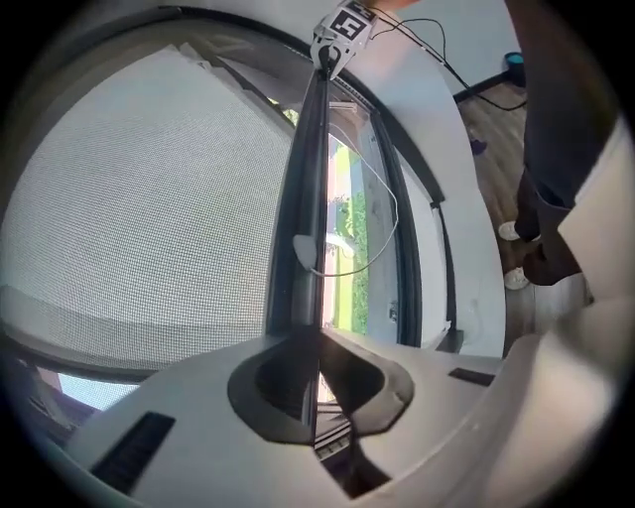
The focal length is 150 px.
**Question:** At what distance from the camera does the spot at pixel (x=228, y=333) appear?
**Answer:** approximately 0.279 meters

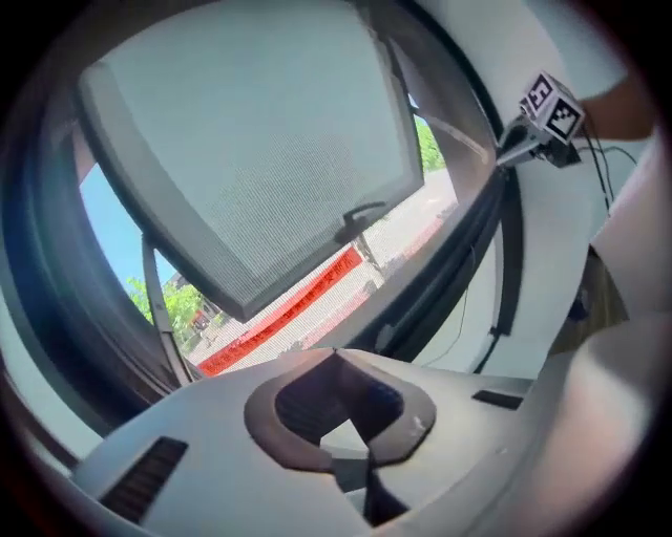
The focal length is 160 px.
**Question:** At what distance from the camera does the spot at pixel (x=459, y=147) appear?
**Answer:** approximately 0.370 meters

